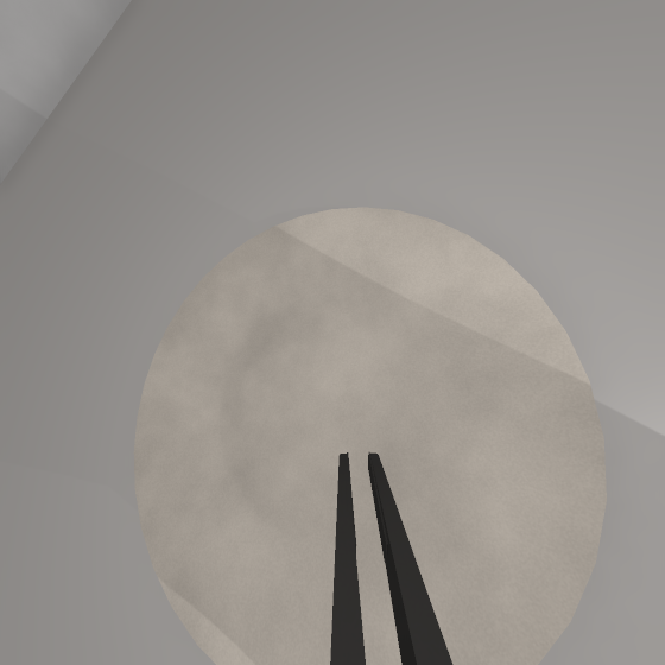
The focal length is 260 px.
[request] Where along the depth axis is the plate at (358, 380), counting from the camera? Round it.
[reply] 0.12 metres
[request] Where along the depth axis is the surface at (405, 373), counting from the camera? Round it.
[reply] 0.12 metres
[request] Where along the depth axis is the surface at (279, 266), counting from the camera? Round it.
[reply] 0.15 metres
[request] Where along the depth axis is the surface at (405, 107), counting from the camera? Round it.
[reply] 0.17 metres
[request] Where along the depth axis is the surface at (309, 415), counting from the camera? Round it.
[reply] 0.13 metres
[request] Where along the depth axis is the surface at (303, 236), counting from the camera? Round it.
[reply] 0.14 metres
